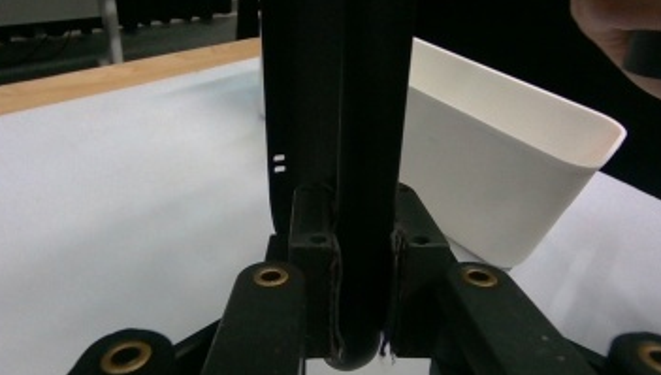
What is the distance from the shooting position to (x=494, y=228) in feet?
0.88

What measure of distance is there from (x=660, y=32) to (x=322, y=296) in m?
0.11

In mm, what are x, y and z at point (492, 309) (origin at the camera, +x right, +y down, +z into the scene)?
(25, 19, 64)

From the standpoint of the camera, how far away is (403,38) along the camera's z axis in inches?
2.67

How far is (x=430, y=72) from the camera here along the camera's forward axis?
358mm

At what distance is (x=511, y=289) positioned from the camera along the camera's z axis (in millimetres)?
70

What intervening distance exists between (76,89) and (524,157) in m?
0.42

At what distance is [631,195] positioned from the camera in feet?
1.34

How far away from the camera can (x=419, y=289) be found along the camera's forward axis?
0.260 ft

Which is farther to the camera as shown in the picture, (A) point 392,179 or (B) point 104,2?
(B) point 104,2

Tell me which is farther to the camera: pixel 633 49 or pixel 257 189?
pixel 257 189

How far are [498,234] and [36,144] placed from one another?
339 mm

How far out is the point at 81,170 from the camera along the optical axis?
0.29m

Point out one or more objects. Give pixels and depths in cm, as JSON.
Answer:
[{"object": "case", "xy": [356, 115], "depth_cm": 7.2}, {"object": "bin", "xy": [499, 163], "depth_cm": 24.8}]

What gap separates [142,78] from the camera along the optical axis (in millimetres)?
457

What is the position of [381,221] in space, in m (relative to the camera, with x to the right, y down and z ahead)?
(0.010, 0.007, 0.080)

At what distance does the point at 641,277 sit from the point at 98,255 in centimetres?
37.7

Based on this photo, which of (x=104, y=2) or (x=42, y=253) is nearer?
(x=42, y=253)
